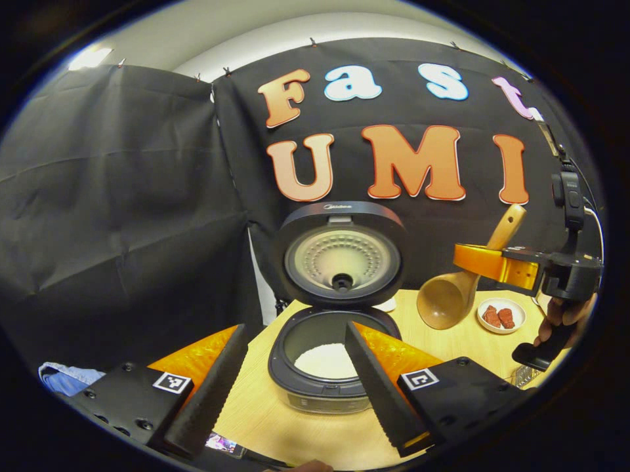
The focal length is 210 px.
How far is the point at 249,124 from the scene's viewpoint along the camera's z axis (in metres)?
0.880

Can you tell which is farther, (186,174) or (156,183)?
(186,174)

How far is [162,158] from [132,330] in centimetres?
71.6

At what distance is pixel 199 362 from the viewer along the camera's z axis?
0.076 m

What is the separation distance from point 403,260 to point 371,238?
0.228 feet

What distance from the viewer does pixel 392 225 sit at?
27.5cm

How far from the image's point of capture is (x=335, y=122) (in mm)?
689

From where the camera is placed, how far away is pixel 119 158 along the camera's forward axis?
1.340 ft

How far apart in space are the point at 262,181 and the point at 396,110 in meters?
0.699

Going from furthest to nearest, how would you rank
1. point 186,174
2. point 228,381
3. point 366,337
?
point 186,174 → point 366,337 → point 228,381

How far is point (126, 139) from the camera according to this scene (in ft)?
1.380

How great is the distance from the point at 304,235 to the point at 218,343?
0.760 feet

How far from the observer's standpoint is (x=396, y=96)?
1.860 feet

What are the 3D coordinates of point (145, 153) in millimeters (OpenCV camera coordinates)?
(-588, -349, 508)

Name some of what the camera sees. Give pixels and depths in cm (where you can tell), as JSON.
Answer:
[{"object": "rice cooker", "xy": [329, 367], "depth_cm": 36.4}, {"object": "worktop", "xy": [276, 419]}]

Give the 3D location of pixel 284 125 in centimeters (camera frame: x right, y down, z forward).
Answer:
(-11.6, -54.3, 78.3)

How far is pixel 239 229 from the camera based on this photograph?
0.991 meters
